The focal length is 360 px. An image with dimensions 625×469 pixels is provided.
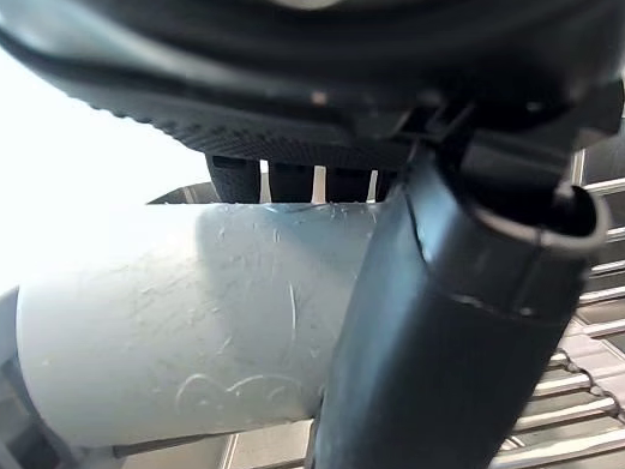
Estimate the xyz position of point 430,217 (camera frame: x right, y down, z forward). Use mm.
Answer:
(20, -3, 61)

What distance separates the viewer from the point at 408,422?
0.068m

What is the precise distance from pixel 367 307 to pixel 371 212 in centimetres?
2.9

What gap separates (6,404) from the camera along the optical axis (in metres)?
0.099

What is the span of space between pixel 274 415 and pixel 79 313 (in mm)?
55

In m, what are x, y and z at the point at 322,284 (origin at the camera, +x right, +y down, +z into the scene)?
(0.003, 0.013, 0.091)

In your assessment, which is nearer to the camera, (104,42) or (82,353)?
(104,42)

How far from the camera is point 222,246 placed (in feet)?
0.322

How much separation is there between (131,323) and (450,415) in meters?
0.079

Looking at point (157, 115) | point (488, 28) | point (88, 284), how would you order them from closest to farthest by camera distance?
1. point (488, 28)
2. point (157, 115)
3. point (88, 284)

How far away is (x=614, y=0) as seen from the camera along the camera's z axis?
4.5 centimetres

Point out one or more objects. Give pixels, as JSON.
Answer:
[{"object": "white cup", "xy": [185, 326]}]

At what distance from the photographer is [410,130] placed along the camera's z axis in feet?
0.200

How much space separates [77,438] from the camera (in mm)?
100

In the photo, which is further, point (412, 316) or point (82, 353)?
point (82, 353)

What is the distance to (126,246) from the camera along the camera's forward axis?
104 millimetres

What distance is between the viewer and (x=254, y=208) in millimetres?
99
